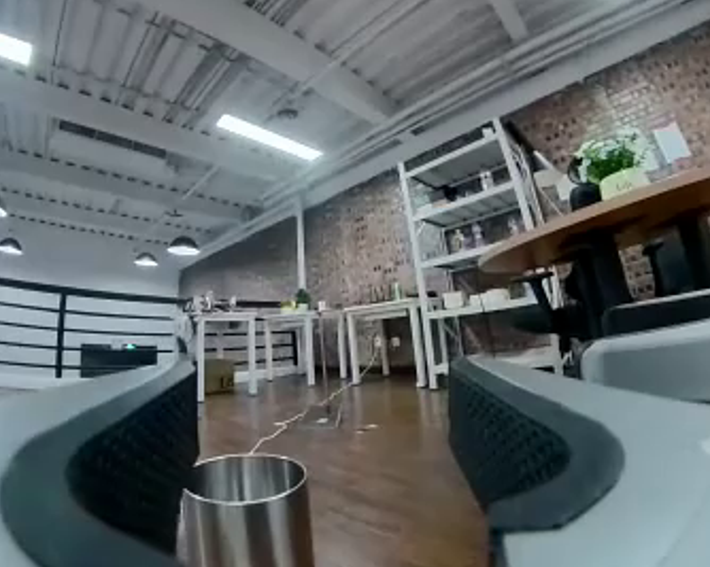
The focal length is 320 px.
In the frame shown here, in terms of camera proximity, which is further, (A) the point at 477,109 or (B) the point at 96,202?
(B) the point at 96,202

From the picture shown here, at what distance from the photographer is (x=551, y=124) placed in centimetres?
246.8

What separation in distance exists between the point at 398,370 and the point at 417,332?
0.94 meters

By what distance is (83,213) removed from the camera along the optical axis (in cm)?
488.2

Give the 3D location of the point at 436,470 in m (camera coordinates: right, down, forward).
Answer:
(0.297, 0.688, 1.134)

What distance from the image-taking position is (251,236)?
583.6 centimetres

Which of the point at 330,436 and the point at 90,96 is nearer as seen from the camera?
the point at 330,436

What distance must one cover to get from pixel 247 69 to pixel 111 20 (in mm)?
1308

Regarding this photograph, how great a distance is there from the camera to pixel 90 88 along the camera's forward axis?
2.26 m

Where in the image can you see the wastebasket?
(247, 544)

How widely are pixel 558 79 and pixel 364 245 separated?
9.110 ft

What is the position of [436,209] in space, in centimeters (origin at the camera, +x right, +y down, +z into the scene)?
(70.4, -61.5, 264.9)

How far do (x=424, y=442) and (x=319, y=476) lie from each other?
50.7cm

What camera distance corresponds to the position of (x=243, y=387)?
3.24 metres

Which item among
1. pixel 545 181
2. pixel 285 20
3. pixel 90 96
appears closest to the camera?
pixel 545 181

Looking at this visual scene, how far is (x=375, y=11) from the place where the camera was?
202.2 centimetres

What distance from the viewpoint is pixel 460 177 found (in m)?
2.96

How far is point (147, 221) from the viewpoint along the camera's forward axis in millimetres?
5792
